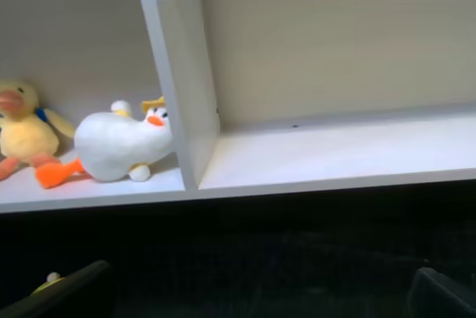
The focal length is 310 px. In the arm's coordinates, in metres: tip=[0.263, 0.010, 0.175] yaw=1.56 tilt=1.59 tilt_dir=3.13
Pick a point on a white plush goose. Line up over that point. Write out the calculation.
White plush goose: pixel (118, 145)
Going straight down, the gripper lands: below the image
Gap right in the image ≈ -0.164 m
Gap up in the image ≈ 0.229 m
Image right, in the arm's axes = (cos(yaw), sin(yaw)) = (cos(1.56), sin(1.56)) = (0.011, 1.000)
Image up, in the arm's axes = (-sin(yaw), cos(yaw)) = (-1.000, 0.011)
Move = gap right · image right + gap up · image up = -0.164 · (0.011, 1.000) + 0.229 · (-1.000, 0.011) = (-0.231, -0.161) m
Target = tip + move = (0.263, 0.010) + (-0.231, -0.161) = (0.032, -0.151) m
Length of the move = √((-0.231)² + (-0.161)²) = 0.282 m
Lined up already (within 0.02 m)? 0.282 ≥ 0.02, so no
